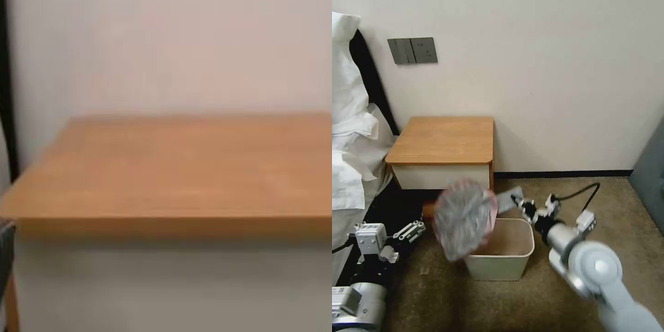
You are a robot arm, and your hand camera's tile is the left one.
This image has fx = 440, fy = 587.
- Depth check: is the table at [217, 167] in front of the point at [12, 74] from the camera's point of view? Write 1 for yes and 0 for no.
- 1
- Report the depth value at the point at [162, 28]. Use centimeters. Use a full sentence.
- The point at [162, 28] has a depth from the camera of 66.9 centimeters.
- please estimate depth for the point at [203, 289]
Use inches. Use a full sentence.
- Measured from the camera, the point at [203, 289] is 15.3 inches away.
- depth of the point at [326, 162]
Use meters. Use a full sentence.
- The distance between the lens and the point at [326, 162] is 0.473 meters.
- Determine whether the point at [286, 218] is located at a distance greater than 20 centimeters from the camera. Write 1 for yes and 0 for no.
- 1
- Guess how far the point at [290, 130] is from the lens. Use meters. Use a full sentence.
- The point at [290, 130] appears at a camera distance of 0.600 meters.
